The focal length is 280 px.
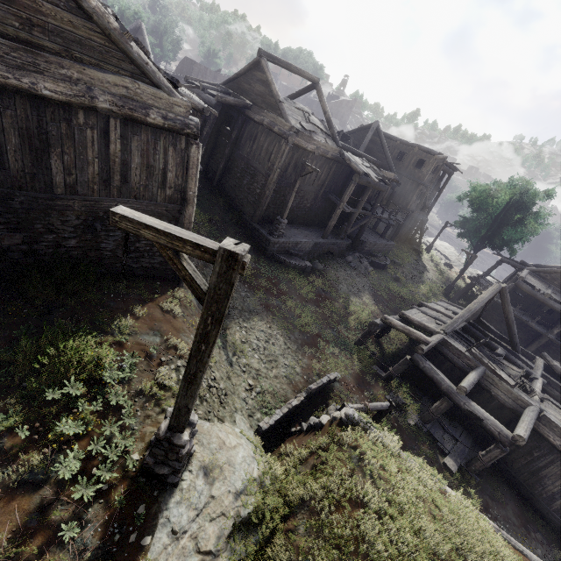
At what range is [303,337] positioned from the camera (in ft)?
46.1

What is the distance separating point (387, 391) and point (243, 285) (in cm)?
886

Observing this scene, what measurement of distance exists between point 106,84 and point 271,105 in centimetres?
1293

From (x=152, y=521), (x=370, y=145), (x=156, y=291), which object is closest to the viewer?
(x=152, y=521)

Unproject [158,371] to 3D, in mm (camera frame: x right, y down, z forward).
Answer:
(-3006, 2230, 6895)

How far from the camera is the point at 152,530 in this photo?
460 cm

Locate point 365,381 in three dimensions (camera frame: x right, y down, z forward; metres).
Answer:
(4.14, 4.91, 13.60)

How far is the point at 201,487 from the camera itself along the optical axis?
5.35 meters

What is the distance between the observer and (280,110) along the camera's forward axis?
16516 millimetres

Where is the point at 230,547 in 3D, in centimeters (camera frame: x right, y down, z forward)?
(-86, 462, 485)

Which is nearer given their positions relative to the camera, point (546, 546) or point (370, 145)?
point (546, 546)

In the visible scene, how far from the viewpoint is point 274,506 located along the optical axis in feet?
18.8

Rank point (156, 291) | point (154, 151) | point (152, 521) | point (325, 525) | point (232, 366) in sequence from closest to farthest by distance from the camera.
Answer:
1. point (152, 521)
2. point (325, 525)
3. point (154, 151)
4. point (156, 291)
5. point (232, 366)

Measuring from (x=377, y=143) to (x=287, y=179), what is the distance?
14.0 m

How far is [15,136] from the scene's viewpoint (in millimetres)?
6016

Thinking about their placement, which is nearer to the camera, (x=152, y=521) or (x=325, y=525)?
(x=152, y=521)

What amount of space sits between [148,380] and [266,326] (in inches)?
286

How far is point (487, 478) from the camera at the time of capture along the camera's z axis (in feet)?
39.7

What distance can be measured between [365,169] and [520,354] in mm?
15334

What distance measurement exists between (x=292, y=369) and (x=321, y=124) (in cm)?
1604

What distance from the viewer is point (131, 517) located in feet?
15.0

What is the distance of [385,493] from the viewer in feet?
19.2

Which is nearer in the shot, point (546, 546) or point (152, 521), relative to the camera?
point (152, 521)
